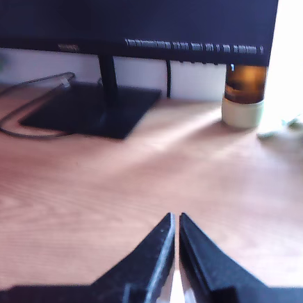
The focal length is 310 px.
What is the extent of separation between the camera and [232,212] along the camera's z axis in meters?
0.316

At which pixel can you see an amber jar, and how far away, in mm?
(245, 93), 437 mm

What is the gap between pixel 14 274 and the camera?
0.885 ft

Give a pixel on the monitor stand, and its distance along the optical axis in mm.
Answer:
[94,110], 518 mm

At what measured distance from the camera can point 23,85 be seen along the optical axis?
2.139 ft

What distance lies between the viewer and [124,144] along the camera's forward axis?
44.2 cm

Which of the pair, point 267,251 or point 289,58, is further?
point 289,58

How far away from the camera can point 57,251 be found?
28.7 centimetres

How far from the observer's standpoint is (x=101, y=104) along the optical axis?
0.535 m

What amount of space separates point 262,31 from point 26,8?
12.47 inches

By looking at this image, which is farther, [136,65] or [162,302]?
[136,65]

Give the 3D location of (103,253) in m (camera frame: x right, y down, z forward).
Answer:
(-0.042, 0.091, 0.281)

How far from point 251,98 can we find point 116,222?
261 millimetres

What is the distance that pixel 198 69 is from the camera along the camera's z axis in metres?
0.540

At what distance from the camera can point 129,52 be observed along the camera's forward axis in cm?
42.7

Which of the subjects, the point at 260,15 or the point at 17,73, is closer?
the point at 260,15

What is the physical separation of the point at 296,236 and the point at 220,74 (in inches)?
12.82

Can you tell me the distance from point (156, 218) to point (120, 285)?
24.1 cm

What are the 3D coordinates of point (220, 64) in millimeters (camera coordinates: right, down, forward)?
(89, -112, 400)
